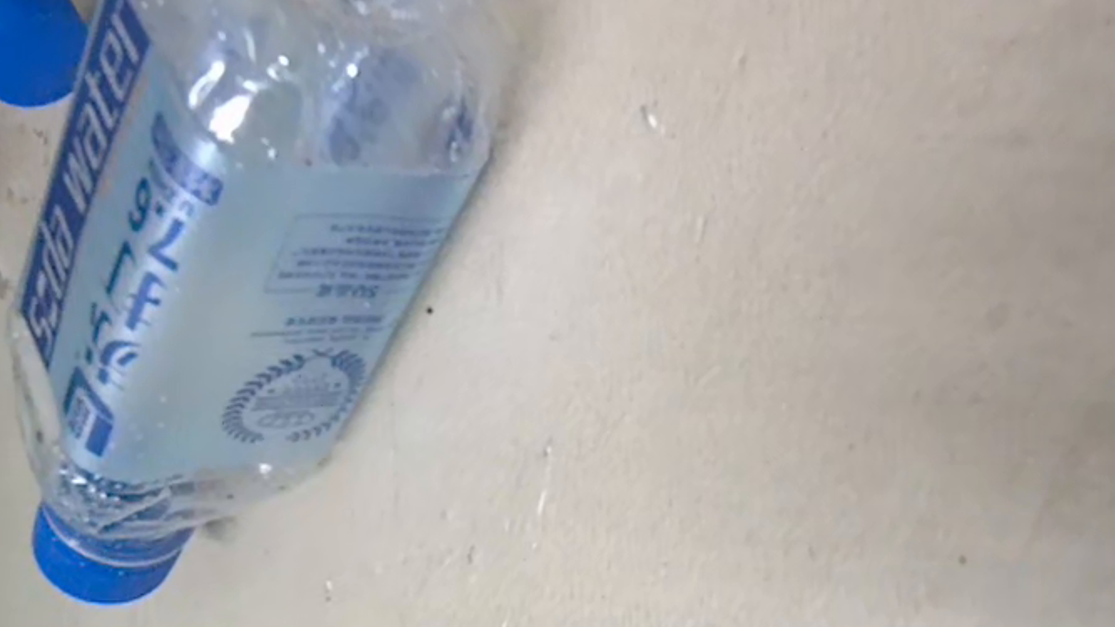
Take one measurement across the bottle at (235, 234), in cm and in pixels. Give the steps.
True size: about 6.5 cm
Edge pixels: (48, 182), (417, 286)
Size in the image = sqrt((417 - 48)^2 + (286 - 182)^2) = 383 px
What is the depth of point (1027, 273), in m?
0.144
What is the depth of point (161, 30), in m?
0.171
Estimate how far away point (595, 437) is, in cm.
19.6
